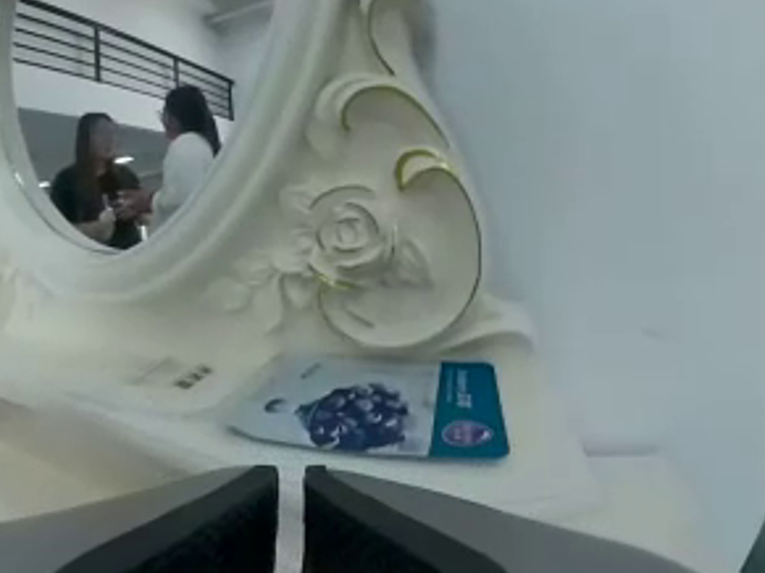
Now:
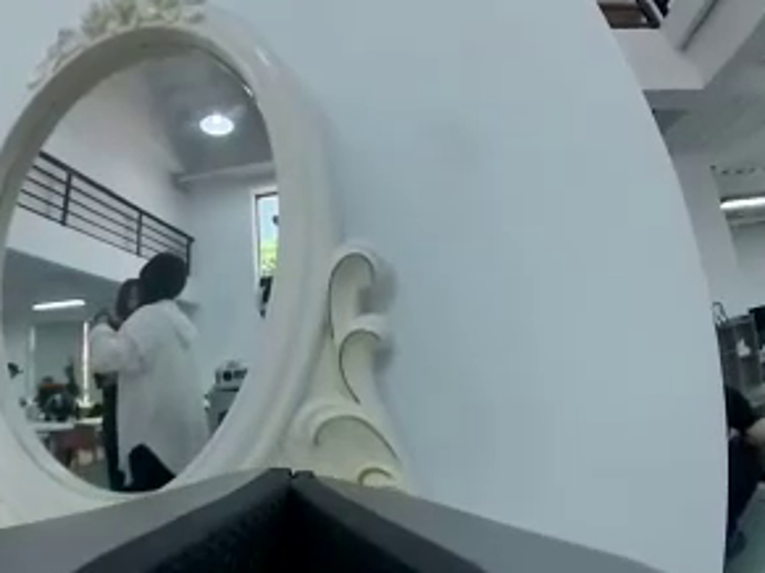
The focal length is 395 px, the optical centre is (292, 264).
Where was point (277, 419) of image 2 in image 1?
[293, 114]
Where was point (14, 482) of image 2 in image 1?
[45, 261]
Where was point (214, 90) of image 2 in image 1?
out of view
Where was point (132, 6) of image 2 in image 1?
out of view
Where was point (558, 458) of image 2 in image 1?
[641, 173]
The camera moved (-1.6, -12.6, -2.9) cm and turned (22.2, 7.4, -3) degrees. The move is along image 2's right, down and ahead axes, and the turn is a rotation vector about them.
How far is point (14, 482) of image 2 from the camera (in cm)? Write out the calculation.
In image 1: (45, 261)
Lens distortion: too large to triangulate
Depth: about 36.6 cm
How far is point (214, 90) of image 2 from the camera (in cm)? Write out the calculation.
In image 1: out of view, so can't triangulate
Depth: about 45.0 cm
